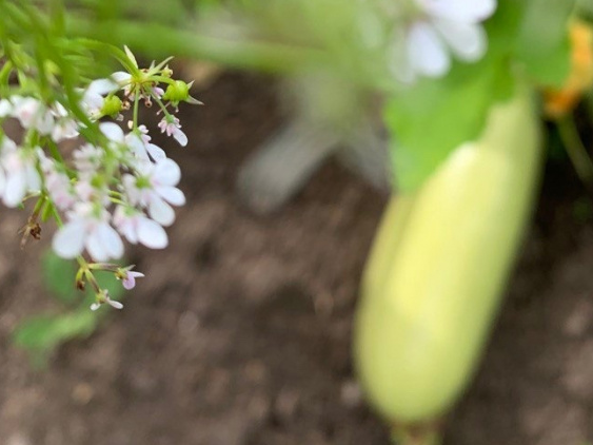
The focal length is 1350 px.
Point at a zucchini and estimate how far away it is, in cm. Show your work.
Pixel: (446, 267)
Endpoints: (382, 416), (521, 86)
Apparent size = sqrt((521 - 382)^2 + (416 - 86)^2) = 358 px
True size ≈ 17.6 cm
Distance from the camera = focal length * true size / apparent size = 1350 * 17.6 / 358 = 66.4 cm
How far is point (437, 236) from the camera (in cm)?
66.3
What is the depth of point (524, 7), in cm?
59.8
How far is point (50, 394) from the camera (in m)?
0.63
